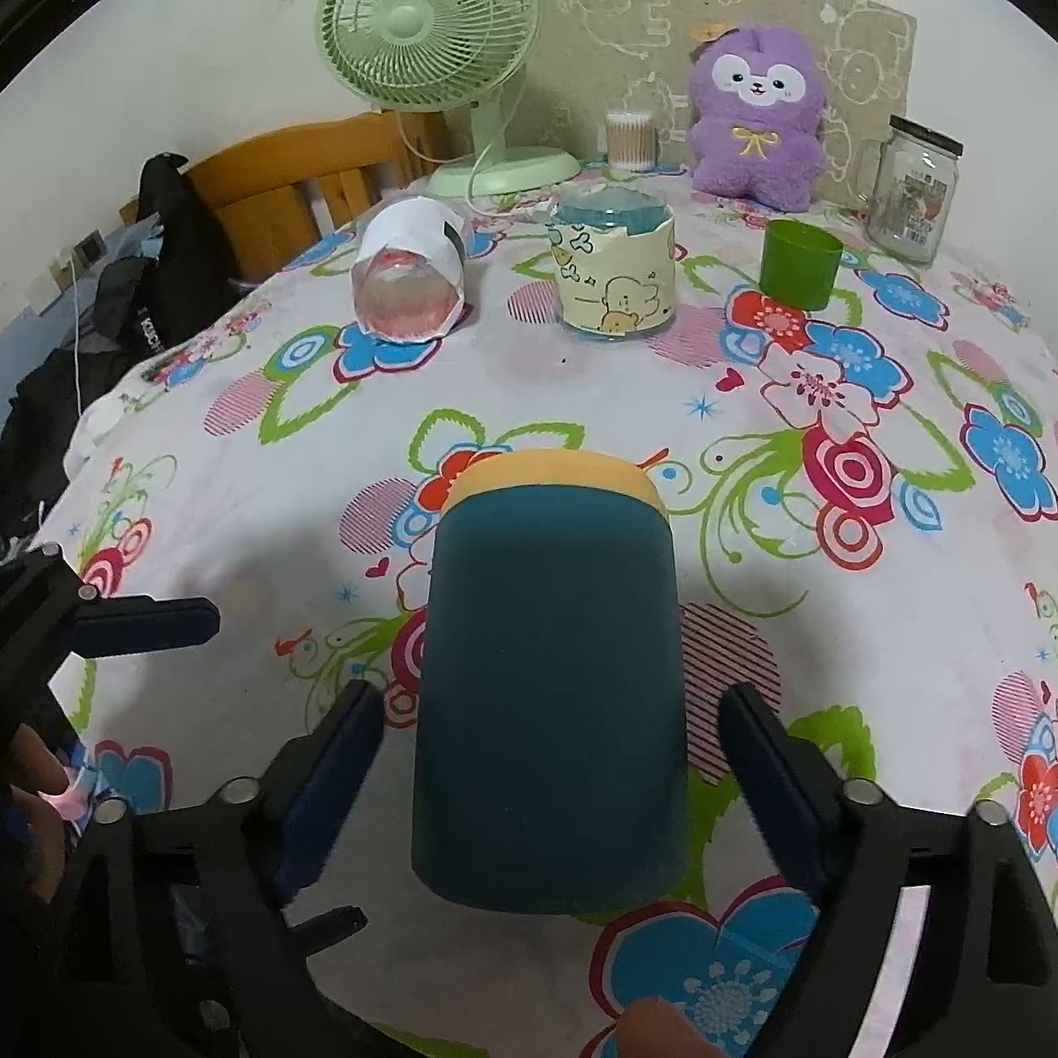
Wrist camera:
<question>In normalised coordinates running from -1 at the right edge to +1 at the left edge, is the green cup at (797,265)'s horizontal coordinate negative or positive?</question>
<answer>negative</answer>
<question>In pixel coordinates, is x of the green cup at (797,265) minus x of the dark teal cup at (548,699) negative or positive?</question>
<answer>positive</answer>
<question>Suppose a lens blur is added that grows stronger with distance from the camera. Which of the dark teal cup at (548,699) or the green cup at (797,265) would be more blurred?</question>
<answer>the green cup</answer>
<question>Scanning upward from the bottom edge of the image, which of the dark teal cup at (548,699) or the green cup at (797,265) do you hit first?</question>
<answer>the dark teal cup</answer>
<question>If the picture loses rows of pixels from its top, does the dark teal cup at (548,699) outlast the green cup at (797,265)?</question>
<answer>yes</answer>
